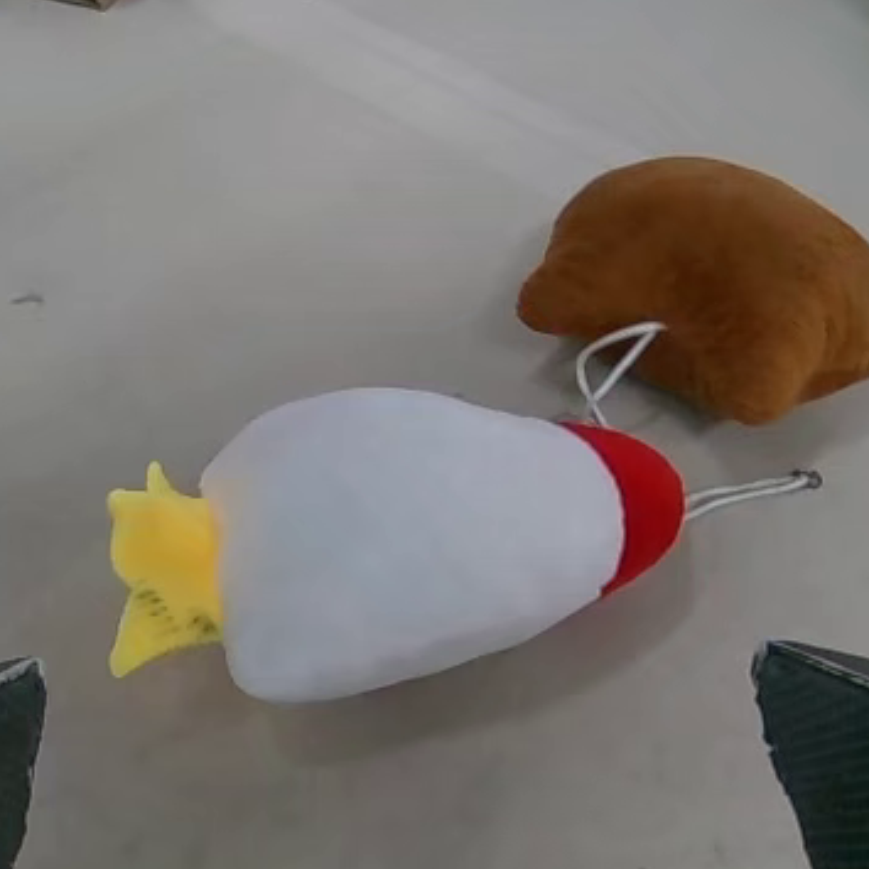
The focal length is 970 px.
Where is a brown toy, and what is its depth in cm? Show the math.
Position in the image: (722, 283)
Opposite edges: (671, 395), (778, 180)
Size in pixels = sqrt((778 - 671)^2 + (395 - 180)^2) = 240 px
Real size ≈ 5.7 cm
Depth = focal length * real size / size in pixels = 970 * 5.7 / 240 = 23.0 cm
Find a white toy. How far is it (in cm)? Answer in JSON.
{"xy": [403, 541], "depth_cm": 16.3}
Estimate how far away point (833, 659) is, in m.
0.092
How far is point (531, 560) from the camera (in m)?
0.171
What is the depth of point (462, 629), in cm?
16.7
